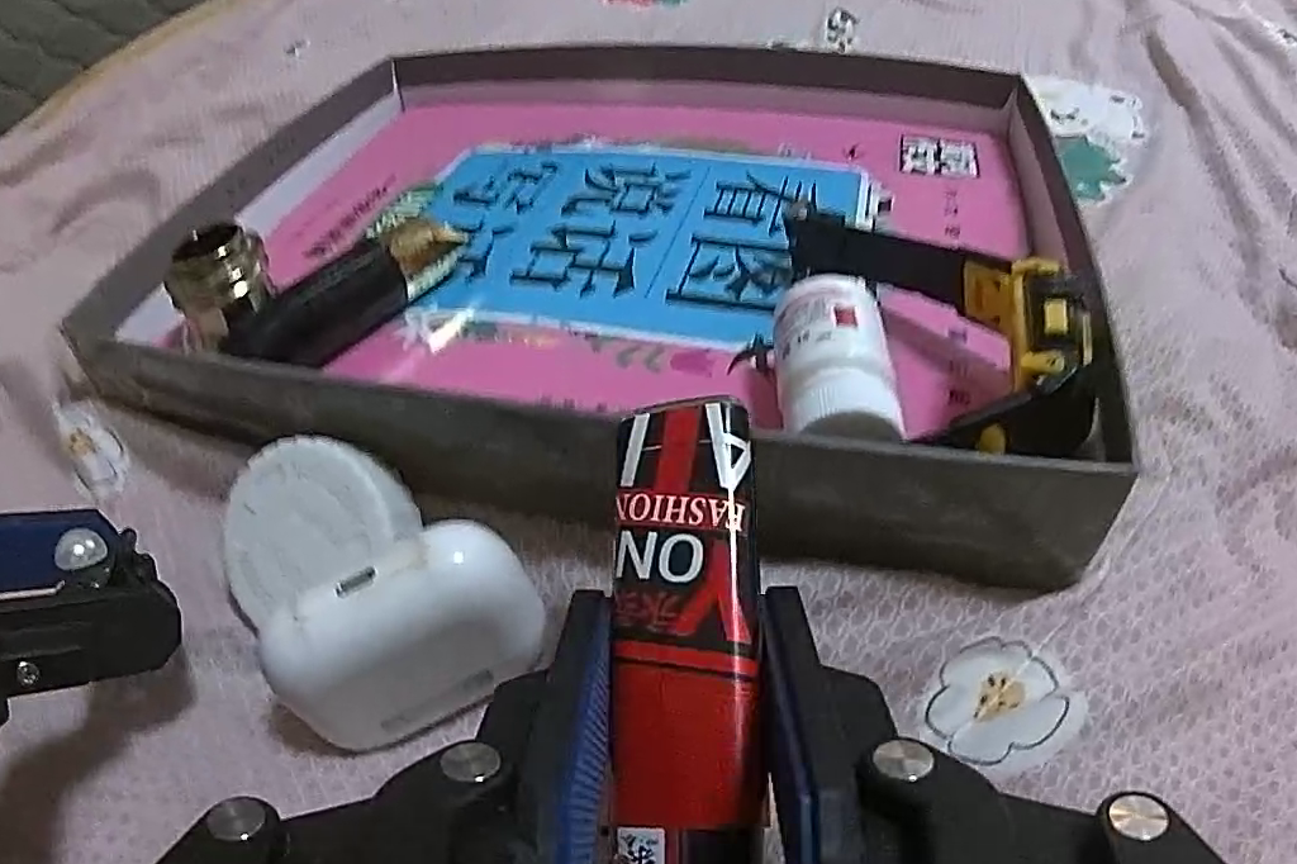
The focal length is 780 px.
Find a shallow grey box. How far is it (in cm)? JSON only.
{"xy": [569, 445], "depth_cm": 15.6}
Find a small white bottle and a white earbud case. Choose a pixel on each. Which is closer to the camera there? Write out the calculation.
Small white bottle: pixel (834, 351), depth: about 16.4 cm
White earbud case: pixel (398, 635), depth: about 13.4 cm
Depths: 13.4 < 16.4
Closer to the camera: white earbud case
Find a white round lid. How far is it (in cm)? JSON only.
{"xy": [310, 522], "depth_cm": 15.9}
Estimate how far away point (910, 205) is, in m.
0.260
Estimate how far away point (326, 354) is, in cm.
21.1
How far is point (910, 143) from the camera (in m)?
0.295
